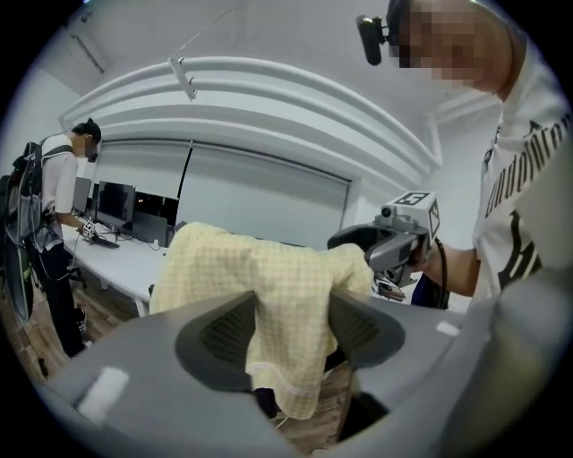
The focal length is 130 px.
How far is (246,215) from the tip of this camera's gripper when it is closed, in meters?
1.239

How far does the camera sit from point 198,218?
118.5 centimetres

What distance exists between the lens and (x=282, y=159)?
1.243m

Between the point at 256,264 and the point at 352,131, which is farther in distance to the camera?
the point at 352,131

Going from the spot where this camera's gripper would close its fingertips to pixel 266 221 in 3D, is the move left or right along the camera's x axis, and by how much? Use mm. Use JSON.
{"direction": "left", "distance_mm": 219}

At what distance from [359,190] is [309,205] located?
1.789ft

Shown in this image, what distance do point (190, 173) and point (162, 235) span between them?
65.7cm

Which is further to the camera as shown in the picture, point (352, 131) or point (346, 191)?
point (346, 191)

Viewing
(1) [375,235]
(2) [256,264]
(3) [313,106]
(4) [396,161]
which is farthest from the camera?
(4) [396,161]

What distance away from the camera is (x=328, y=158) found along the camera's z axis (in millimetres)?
1161

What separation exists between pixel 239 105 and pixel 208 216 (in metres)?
1.034

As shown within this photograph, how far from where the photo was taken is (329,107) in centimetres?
72.9

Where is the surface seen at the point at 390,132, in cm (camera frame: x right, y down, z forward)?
(89.5, -82.4, 86.1)

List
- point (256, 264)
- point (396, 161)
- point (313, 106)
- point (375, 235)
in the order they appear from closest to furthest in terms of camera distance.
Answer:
point (256, 264), point (375, 235), point (313, 106), point (396, 161)

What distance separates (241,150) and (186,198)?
713 millimetres

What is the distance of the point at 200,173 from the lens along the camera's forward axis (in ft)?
3.738

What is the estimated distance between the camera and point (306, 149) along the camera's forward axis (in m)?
1.113

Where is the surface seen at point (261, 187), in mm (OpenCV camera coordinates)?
(-251, -387, 1265)

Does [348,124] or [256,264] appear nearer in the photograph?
[256,264]

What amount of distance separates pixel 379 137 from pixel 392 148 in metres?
0.188

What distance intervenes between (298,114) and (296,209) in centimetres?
87.2

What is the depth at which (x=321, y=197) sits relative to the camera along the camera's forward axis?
138.5 centimetres

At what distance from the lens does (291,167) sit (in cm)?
129.1

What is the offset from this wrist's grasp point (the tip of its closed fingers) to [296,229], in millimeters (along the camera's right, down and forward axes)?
(83, -31, 1264)

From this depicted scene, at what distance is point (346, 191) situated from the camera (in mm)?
1435

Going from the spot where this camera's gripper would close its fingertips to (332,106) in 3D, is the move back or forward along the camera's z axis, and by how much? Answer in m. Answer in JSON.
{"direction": "forward", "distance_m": 0.625}

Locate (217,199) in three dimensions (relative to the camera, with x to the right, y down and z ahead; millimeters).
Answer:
(-680, -273, 1200)
